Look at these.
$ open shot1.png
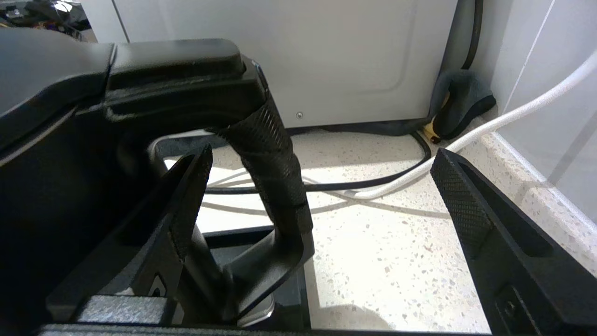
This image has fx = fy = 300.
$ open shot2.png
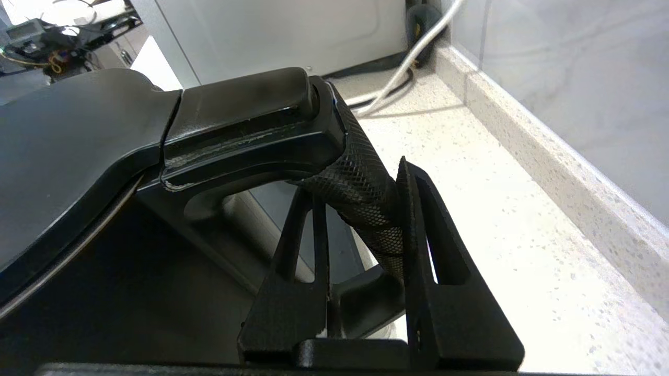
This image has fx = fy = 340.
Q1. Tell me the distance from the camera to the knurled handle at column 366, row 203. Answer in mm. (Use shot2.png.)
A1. From where the picture was taken, the knurled handle at column 366, row 203 is about 101 mm away.

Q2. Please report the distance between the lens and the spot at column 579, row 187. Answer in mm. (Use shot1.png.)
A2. The spot at column 579, row 187 sits 217 mm from the camera.

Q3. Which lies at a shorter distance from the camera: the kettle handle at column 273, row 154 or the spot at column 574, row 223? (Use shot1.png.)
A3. The kettle handle at column 273, row 154 and the spot at column 574, row 223 differ in depth, and the closer of them is the kettle handle at column 273, row 154.

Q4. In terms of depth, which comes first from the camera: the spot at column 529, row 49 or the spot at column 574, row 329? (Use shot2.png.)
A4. Looking at the spot at column 529, row 49 and the spot at column 574, row 329, what sits nearer the lens is the spot at column 574, row 329.

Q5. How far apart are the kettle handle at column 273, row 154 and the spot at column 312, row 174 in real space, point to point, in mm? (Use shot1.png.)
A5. From the kettle handle at column 273, row 154 to the spot at column 312, row 174 it is 213 mm.

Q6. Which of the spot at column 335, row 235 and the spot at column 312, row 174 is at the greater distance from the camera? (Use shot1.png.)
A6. Between the spot at column 335, row 235 and the spot at column 312, row 174, the object deeper in the scene is the spot at column 312, row 174.

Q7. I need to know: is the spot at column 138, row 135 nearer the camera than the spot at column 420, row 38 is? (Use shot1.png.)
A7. Yes.

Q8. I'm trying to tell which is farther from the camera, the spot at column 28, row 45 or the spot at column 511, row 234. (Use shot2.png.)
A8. Between the spot at column 28, row 45 and the spot at column 511, row 234, the object deeper in the scene is the spot at column 28, row 45.

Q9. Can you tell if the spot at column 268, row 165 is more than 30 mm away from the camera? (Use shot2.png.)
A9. Yes.

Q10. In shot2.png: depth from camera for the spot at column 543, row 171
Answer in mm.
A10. The scene depth at the spot at column 543, row 171 is 308 mm.

